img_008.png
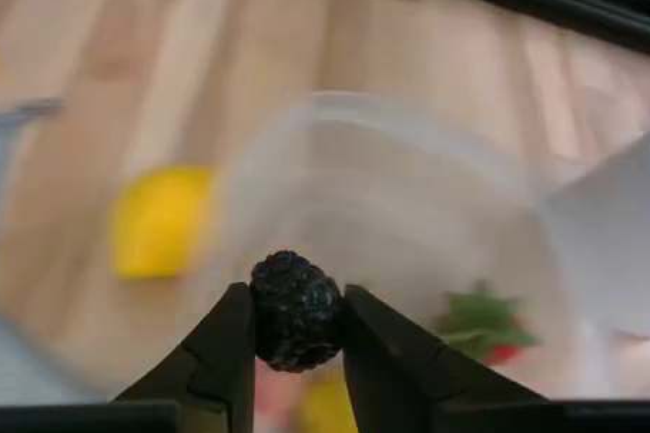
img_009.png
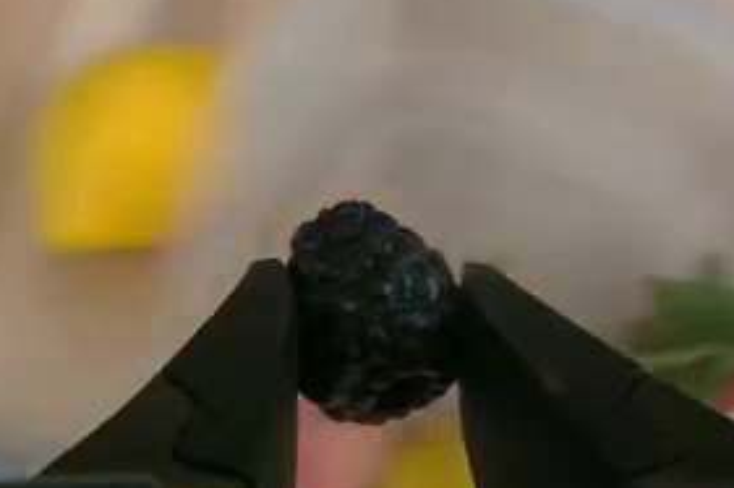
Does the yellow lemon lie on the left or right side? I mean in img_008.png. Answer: Left
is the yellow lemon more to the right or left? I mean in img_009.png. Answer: Left
